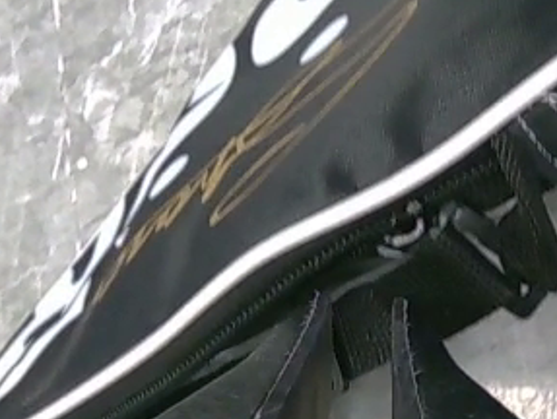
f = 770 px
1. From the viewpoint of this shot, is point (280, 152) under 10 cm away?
No
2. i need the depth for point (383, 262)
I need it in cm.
Estimated at 18.2 cm.
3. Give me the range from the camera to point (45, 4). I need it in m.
Point (45, 4) sits about 0.445 m away.
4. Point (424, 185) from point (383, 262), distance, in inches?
It comes to 1.0 in.
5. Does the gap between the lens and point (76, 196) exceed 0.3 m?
Yes
